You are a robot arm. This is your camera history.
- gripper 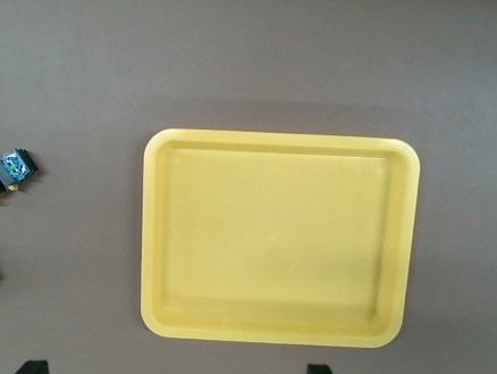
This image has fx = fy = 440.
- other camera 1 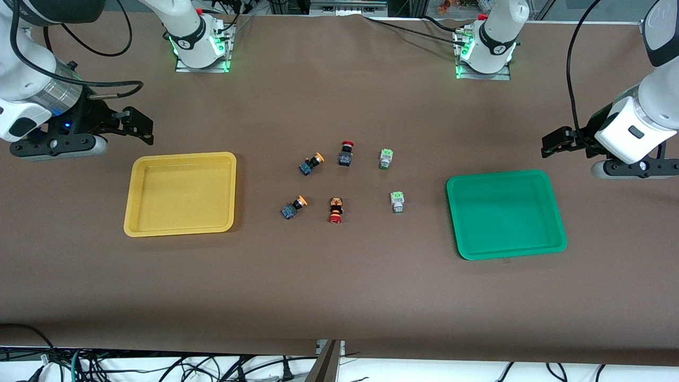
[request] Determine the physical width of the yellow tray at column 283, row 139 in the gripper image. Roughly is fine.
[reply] Around 13 in, I'd say.
